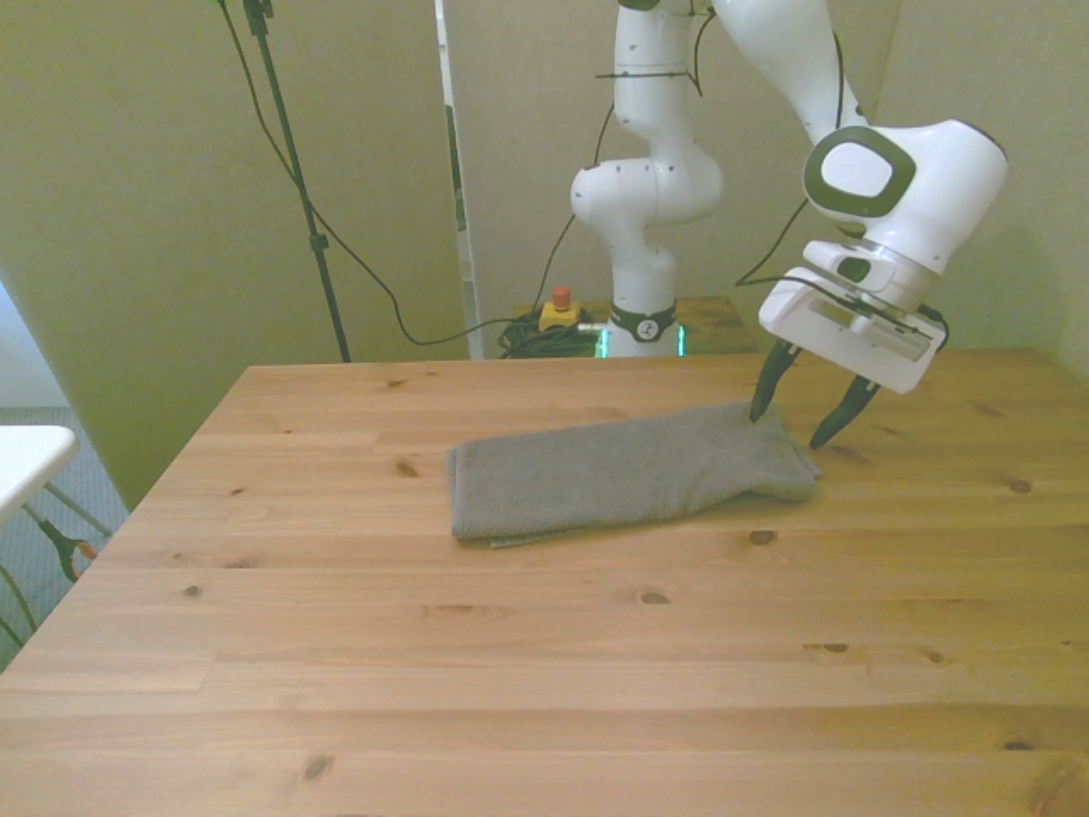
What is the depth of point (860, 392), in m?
0.745
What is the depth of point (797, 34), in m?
0.735
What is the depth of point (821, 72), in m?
0.776
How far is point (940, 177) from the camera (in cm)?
63.4
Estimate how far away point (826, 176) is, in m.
0.684
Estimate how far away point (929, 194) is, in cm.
63.9
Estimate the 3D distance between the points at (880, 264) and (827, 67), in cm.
27.6
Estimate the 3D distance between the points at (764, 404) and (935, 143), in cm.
29.8
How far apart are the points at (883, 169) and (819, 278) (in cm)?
11.7
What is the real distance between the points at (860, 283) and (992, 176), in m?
0.145
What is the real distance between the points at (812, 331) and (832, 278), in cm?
5.9
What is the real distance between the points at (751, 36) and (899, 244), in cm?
29.2
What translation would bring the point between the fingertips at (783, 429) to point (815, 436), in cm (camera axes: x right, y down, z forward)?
4.0, 0.8, 0.7
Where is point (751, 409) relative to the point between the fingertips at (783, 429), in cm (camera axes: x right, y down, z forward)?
-4.0, -2.4, -1.0
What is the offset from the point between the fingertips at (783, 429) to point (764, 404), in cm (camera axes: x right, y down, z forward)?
-3.1, -2.9, -2.8
